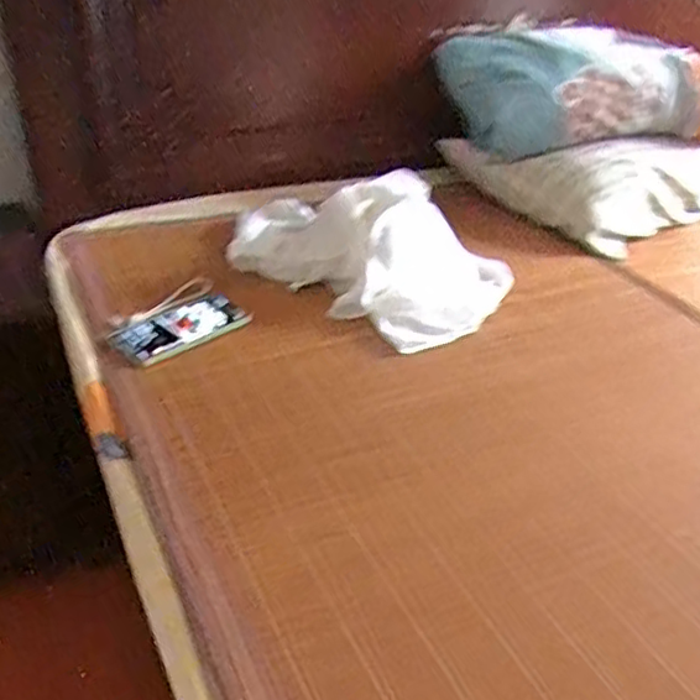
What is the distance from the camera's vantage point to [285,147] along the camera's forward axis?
138.5 centimetres

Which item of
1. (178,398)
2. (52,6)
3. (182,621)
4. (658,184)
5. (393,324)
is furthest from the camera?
(658,184)

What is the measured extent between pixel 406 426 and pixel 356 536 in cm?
15.3

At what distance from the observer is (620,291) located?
1.03 m

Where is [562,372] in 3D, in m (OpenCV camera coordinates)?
(0.248, 0.027, 0.868)

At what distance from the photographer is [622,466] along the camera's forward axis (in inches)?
28.62

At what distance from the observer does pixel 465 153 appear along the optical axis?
124.3cm

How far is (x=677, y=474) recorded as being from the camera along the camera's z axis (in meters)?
0.72

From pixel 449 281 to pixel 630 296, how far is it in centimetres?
25.8

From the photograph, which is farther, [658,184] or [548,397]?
[658,184]

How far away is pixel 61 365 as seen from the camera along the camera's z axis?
92.5 cm

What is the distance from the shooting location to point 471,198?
1257 millimetres

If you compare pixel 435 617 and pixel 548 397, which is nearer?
pixel 435 617

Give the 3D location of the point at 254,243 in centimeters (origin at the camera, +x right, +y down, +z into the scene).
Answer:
(-14.1, -15.7, 109.0)

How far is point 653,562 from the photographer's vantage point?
636 millimetres

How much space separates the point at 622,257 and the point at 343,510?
680 mm

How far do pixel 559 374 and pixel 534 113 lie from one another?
0.52 meters

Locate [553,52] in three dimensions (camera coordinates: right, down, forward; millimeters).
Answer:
(322, -471, 1176)

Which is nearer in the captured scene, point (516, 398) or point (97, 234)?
point (516, 398)

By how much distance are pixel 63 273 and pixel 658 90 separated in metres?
0.97

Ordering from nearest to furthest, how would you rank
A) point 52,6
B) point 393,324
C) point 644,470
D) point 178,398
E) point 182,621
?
1. point 182,621
2. point 52,6
3. point 644,470
4. point 178,398
5. point 393,324

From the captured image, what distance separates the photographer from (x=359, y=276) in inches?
37.57
